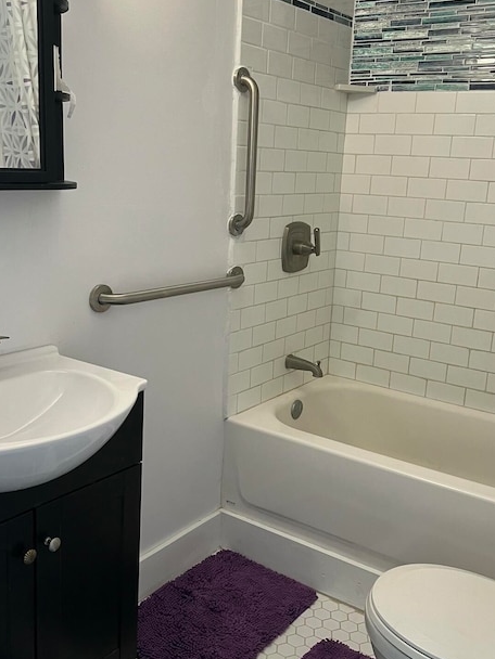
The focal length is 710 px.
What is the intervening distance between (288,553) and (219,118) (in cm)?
149

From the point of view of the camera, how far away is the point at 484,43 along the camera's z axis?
2555 mm

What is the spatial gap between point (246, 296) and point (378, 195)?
30.8 inches

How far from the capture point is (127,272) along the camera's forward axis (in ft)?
6.75

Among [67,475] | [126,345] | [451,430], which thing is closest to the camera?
[67,475]

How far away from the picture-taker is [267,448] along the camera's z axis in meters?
2.47

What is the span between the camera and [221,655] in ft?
6.84

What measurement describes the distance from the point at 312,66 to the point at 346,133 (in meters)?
0.39

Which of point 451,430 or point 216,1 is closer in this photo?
point 216,1

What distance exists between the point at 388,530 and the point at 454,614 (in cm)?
61

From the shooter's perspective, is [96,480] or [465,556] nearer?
[96,480]

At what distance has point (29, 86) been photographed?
1.61 metres

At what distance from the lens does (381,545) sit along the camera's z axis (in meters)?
2.26

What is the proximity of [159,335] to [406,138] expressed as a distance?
1.33 metres

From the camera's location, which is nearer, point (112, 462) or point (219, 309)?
point (112, 462)

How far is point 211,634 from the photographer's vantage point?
2168 millimetres

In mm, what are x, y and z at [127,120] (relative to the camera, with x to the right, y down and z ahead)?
(-335, -584, 1960)

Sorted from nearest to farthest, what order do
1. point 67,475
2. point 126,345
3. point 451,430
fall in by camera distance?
point 67,475 < point 126,345 < point 451,430

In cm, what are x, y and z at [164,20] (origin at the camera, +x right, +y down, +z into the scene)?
(-24, -89, 201)

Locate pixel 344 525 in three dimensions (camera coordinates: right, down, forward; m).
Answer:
(0.32, 0.64, 2.32)

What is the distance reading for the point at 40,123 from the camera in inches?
64.5

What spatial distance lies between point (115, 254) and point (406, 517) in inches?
46.9

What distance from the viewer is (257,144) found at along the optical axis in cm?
241
